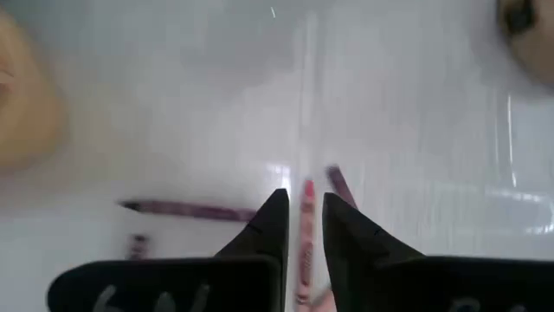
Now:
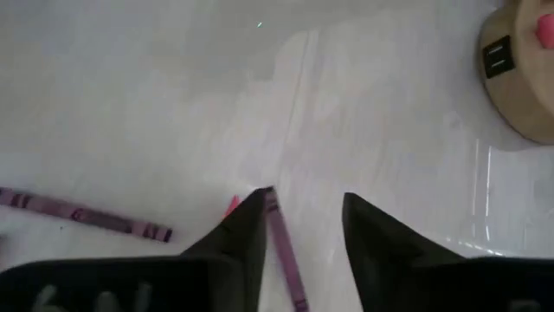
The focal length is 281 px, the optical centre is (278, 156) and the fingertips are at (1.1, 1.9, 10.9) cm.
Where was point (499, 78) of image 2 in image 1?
[522, 37]
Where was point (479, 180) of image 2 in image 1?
[504, 131]
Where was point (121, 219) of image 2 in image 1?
[227, 210]
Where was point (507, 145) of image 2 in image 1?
[532, 96]
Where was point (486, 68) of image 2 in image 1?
[510, 28]
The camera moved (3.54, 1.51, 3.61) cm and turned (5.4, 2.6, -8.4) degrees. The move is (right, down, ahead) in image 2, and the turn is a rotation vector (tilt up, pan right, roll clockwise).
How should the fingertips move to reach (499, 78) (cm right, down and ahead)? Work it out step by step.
Match in image 1: (522, 37)
Lens distortion: small
With the camera's turn undone = (522, 37) rotated by (-5.4, -2.6, 8.4) degrees = (506, 104)
Disparity in y = 104 − 78 = 26 px
Pixels from centre = 104 − 156 = -52 px
Depth = (focal length × move down − pixels from centre × move ahead) / disparity = (281 × 1.51 − (-52) × 3.61) / 26 = (424.31 − (-187.72)) / 26 = 612.03 / 26 = 23.5 cm
Right of the camera ≈ 18.8 cm
Down from the camera ≈ -6.6 cm
From the fingertips = (right, down, depth) − fingertips = (18.8, -6.6, 23.5) − (1.1, 1.9, 10.9) = (17.7, -8.5, 12.6) cm
Is that point where the fingertips would close? no
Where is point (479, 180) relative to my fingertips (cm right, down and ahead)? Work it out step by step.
Match in image 1: (504, 131)
Lens distortion: small
With the camera's turn undone = (504, 131) rotated by (-5.4, -2.6, 8.4) degrees = (483, 189)
Disparity in y = 189 − 180 = 9 px, too small to triangulate
Estimated depth ≈ 23.8 cm
Right of the camera ≈ 17.3 cm
Down from the camera ≈ 2.1 cm
From the fingertips = (right, down, depth) − fingertips = (17.3, 2.1, 23.8) − (1.1, 1.9, 10.9) = (16.2, 0.2, 12.9) cm
Is that point where the fingertips would close? no
